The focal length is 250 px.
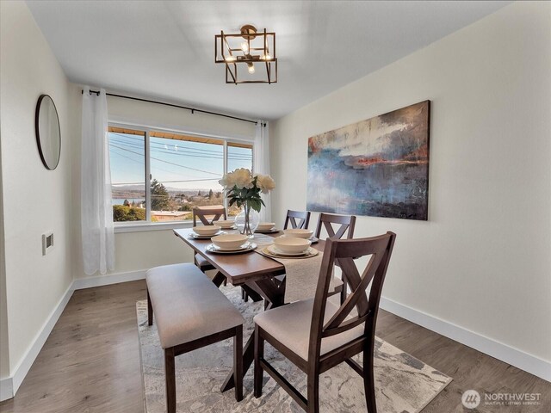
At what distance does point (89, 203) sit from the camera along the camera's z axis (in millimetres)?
2777

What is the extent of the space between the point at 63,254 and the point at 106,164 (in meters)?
1.05

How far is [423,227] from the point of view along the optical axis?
2090mm

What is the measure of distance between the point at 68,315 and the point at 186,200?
6.03 feet

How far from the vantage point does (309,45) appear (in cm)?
202

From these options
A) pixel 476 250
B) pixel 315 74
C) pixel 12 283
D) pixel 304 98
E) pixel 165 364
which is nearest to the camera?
pixel 165 364

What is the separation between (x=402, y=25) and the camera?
1.78 meters

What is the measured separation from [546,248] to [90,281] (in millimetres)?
4137

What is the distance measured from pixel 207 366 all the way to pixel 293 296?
91cm

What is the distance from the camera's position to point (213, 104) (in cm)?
336

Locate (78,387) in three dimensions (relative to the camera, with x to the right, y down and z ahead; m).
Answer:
(-1.13, 1.04, 1.41)

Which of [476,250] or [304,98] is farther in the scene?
[304,98]

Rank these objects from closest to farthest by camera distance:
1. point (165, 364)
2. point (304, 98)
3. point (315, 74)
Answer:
point (165, 364), point (315, 74), point (304, 98)

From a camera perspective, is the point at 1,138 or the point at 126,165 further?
the point at 126,165

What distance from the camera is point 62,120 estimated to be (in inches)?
97.2

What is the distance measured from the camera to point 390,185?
228 centimetres

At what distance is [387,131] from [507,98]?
32.8 inches

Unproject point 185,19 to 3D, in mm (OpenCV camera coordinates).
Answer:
(-637, -1326, 1737)

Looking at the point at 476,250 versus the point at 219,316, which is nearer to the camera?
the point at 219,316

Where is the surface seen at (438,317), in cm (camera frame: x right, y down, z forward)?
(133, 90, 200)

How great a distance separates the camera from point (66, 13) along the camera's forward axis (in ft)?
5.57

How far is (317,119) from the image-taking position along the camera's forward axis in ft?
10.5

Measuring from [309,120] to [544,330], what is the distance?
291 cm
